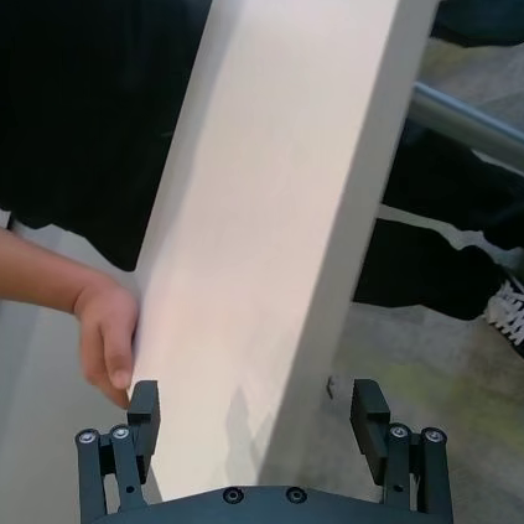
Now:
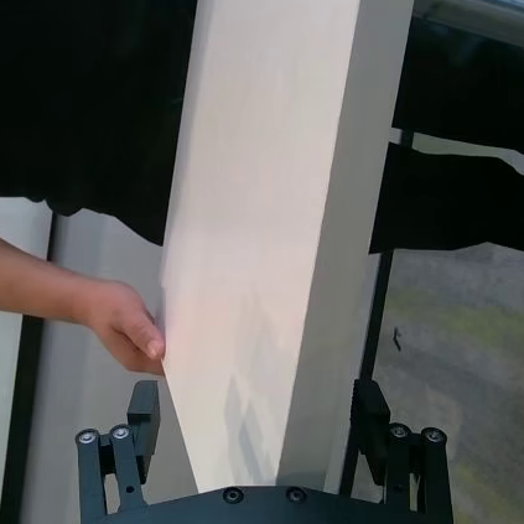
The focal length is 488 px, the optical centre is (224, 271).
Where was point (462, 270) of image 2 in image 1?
[396, 328]
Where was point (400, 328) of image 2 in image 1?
[334, 378]
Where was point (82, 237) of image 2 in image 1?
hidden
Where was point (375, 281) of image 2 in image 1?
hidden
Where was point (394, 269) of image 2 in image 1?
hidden
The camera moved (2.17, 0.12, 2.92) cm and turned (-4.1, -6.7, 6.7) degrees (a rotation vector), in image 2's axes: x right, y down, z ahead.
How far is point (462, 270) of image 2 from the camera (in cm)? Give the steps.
In image 1: (396, 328)
Lens distortion: small
Corrected for the turn = (396, 328) rotated by (4.1, 6.7, -6.7) degrees = (466, 270)
Parallax in x = 466 - 462 = 4 px, too small to triangulate
Estimated depth: about 118.8 cm
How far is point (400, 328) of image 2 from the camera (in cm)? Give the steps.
In image 1: (334, 378)
Lens distortion: small
Corrected for the turn = (334, 378) rotated by (4.1, 6.7, -6.7) degrees = (404, 328)
Parallax in x = 404 - 400 = 4 px, too small to triangulate
Estimated depth: about 141.3 cm
